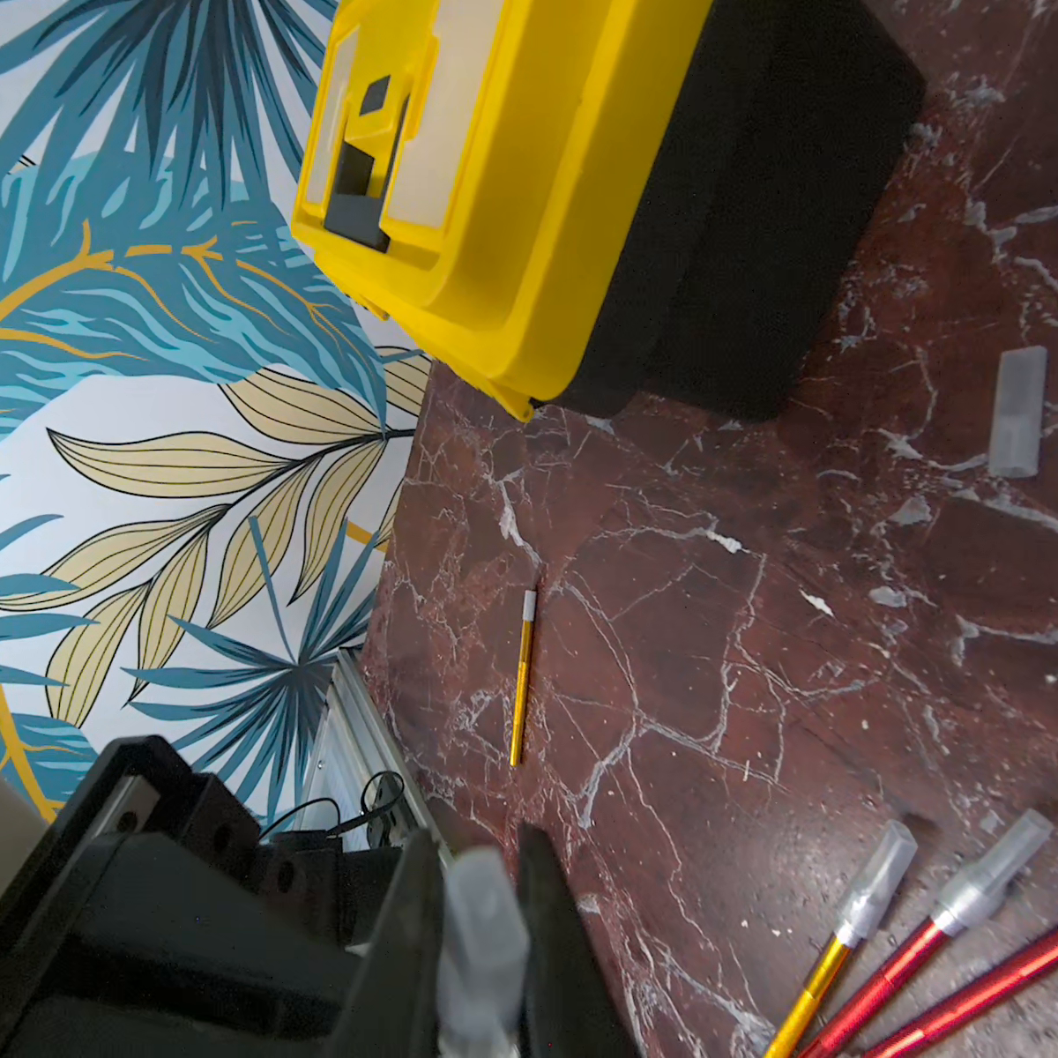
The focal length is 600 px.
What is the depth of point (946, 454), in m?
0.22
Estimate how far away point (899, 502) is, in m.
0.23
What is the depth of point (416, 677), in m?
0.57
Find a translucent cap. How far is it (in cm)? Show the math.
Position in the image: (871, 890)
Endpoints: (844, 944), (904, 825)
Size in pixels = √((904 - 844)² + (944 - 825)²) = 133 px
True size ≈ 5.0 cm
Depth = focal length × true size / size in pixels = 600 × 5.0 / 133 = 22.6 cm
